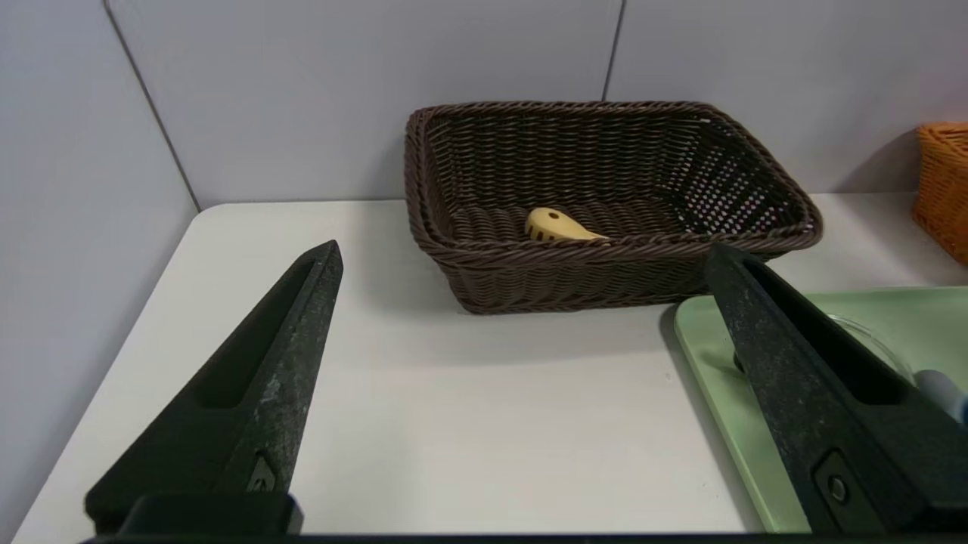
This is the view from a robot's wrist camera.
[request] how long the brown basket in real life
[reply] 29.8 cm
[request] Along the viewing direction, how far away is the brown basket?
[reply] 48.6 cm
